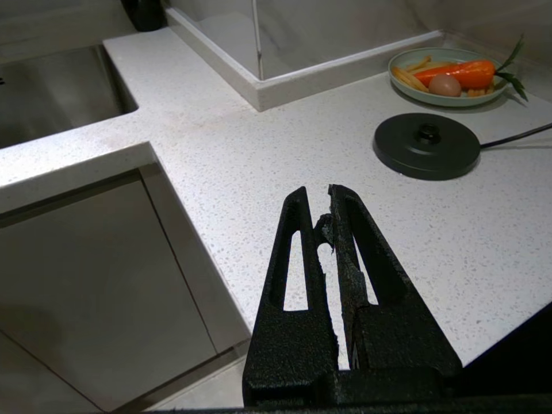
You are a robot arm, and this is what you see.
Please tell me the depth of point (29,232) as seen from the camera. Answer in a sentence. The distance from the camera to point (29,232) comes out to 59.0 cm.
dist point (29,232) to point (242,236)? Answer in a sentence. From point (29,232) to point (242,236) it is 38.1 cm.
How far does point (513,38) sit from point (145,39)? Answer in a sentence. Measured in 3D, the distance from point (145,39) to point (513,38) is 77.5 cm.
how far between point (429,197) and point (392,316)
Answer in a sentence. The distance separating point (429,197) and point (392,316) is roughly 40.4 cm.
How much distance separates the camera from point (429,197)? Answer in a sentence. The distance between the lens and point (429,197) is 44.8 cm.
Say whether point (145,39) sits closer to the lens than point (513,38) does. Reply YES or NO. NO
